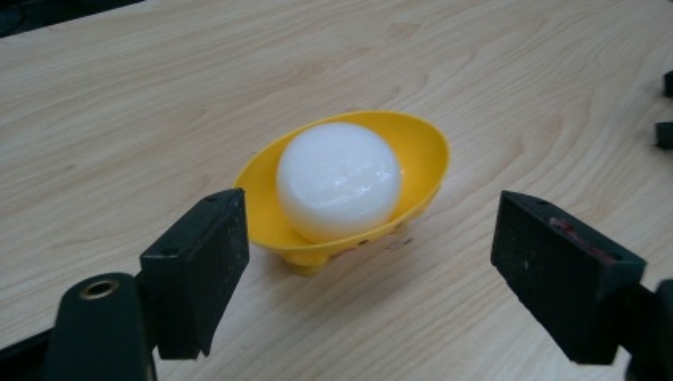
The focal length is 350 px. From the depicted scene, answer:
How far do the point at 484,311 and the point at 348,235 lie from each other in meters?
0.103

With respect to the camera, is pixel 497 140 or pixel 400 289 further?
pixel 497 140

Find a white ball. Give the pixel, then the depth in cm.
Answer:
(338, 181), 16.6 cm

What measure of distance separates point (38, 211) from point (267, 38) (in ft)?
0.755

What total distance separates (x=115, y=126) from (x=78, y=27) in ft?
0.466

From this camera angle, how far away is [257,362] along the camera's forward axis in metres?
0.183

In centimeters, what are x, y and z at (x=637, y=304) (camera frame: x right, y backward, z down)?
(5.5, -6.2, 2.1)

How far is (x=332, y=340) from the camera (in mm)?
191

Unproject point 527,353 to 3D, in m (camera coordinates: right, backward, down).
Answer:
(0.107, -0.192, 0.091)

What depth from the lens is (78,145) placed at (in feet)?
0.824

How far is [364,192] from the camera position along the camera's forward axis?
16.5 centimetres

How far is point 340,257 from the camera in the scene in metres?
0.216

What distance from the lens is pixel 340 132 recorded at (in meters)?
0.182

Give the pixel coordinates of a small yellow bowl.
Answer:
(424, 162)

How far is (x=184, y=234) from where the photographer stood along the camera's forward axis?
0.240ft

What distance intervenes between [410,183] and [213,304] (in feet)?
0.485

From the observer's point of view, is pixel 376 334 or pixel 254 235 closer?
pixel 254 235

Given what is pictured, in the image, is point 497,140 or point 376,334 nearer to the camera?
point 376,334

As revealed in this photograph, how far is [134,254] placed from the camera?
0.210 m
